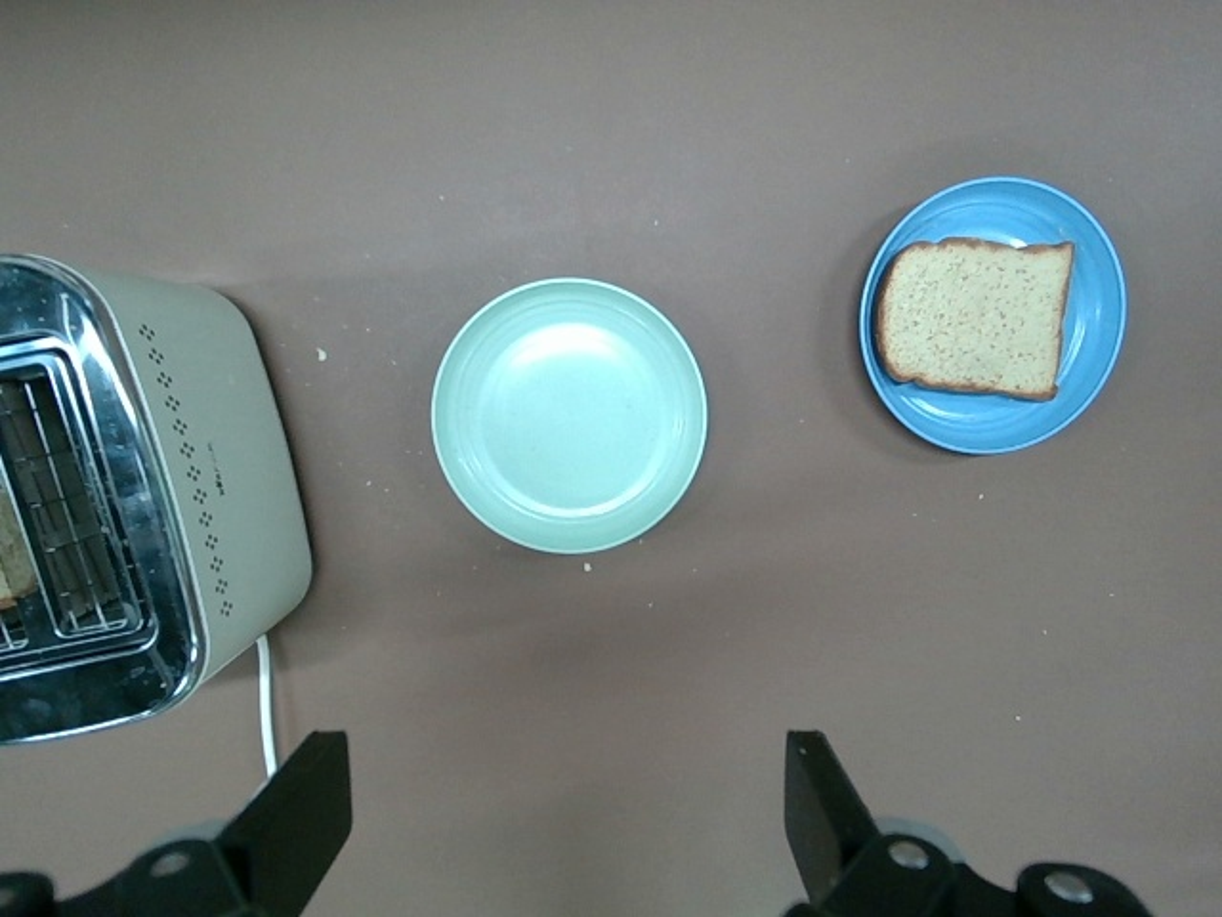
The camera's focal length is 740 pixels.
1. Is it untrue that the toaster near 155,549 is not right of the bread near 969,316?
no
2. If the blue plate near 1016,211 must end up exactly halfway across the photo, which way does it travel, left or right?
left
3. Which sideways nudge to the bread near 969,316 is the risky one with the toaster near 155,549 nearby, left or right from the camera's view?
left
